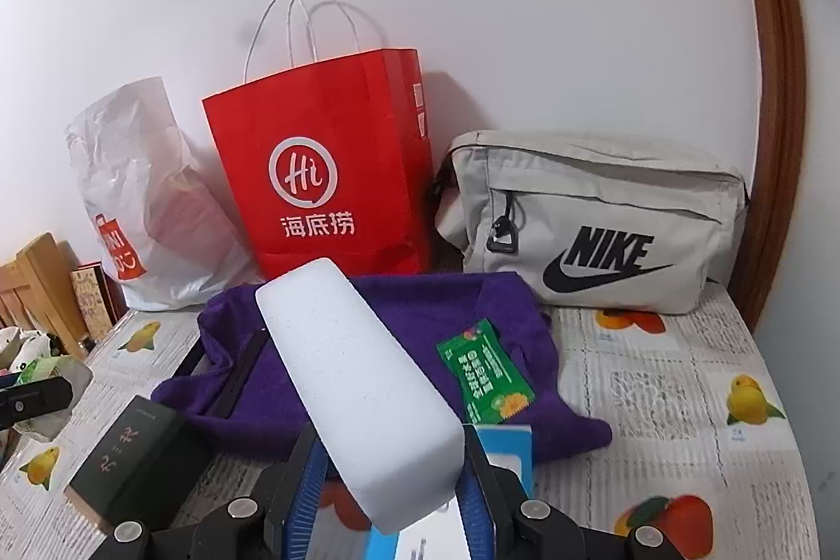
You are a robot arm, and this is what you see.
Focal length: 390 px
Operator: To grasp the white sponge block, what opening width is needed (centimeters)? A rough figure will do. Answer in a sentence.
Robot: The real-world width of the white sponge block is close to 3 cm.
Operator: What's the camera depth reading for the dark box (centimeters)? A rough figure will do. Answer in a sentence.
Robot: By my estimate, the dark box is 25 cm from the camera.
Operator: Depth estimate for the white sponge block, please. [centimeters] A rough figure will do. Tell me briefly.
Robot: The depth of the white sponge block is 10 cm.
